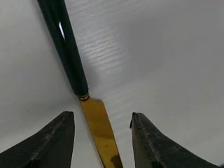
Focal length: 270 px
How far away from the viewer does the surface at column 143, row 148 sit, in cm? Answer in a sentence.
The surface at column 143, row 148 appears at a camera distance of 9.4cm.
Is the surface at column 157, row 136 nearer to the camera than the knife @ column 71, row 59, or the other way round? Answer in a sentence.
The knife @ column 71, row 59 and the surface at column 157, row 136 differ in depth, and the closer of them is the surface at column 157, row 136.
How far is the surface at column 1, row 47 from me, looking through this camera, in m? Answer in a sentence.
The surface at column 1, row 47 sits 0.154m from the camera.
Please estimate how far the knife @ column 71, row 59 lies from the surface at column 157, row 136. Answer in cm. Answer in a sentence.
A string stretched from the knife @ column 71, row 59 to the surface at column 157, row 136 would measure 7.8cm.
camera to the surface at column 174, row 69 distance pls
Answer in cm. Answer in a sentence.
The surface at column 174, row 69 is at a depth of 19.9cm.
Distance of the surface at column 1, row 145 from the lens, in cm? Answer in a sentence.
Seen from the camera, the surface at column 1, row 145 lies at a depth of 17.3cm.
